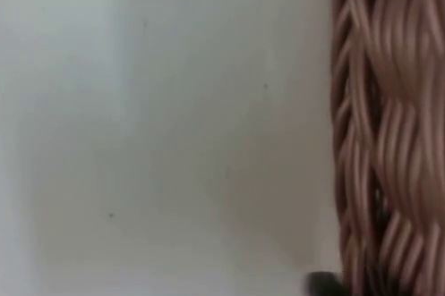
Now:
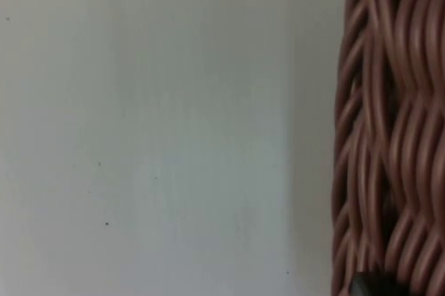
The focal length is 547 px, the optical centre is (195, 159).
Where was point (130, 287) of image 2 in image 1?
out of view
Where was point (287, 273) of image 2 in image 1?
out of view
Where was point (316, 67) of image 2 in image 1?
out of view
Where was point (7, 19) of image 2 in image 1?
[116, 210]
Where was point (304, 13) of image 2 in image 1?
out of view
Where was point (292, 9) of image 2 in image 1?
out of view
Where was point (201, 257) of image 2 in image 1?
out of view
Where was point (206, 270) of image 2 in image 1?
out of view
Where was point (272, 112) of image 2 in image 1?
out of view
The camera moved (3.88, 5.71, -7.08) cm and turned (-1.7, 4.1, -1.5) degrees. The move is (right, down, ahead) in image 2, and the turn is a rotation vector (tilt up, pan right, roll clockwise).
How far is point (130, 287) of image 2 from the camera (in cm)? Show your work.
Same point in image 1: out of view, so can't triangulate
Depth by eye ≈ 23.8 cm
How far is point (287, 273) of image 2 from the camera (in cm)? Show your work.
Same point in image 1: out of view, so can't triangulate
Depth by eye ≈ 26.8 cm
